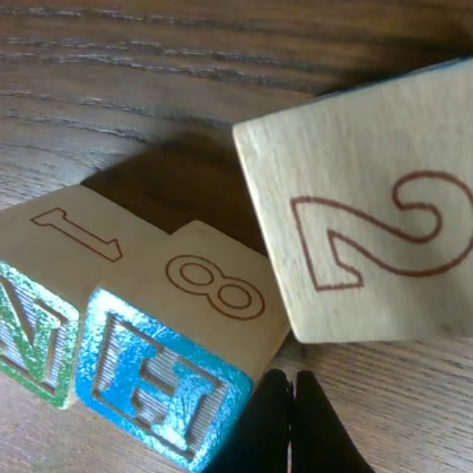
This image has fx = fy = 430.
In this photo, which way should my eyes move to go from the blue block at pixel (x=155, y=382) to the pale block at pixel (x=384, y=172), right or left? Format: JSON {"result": "right"}
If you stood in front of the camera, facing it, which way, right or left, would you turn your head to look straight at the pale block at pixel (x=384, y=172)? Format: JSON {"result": "left"}
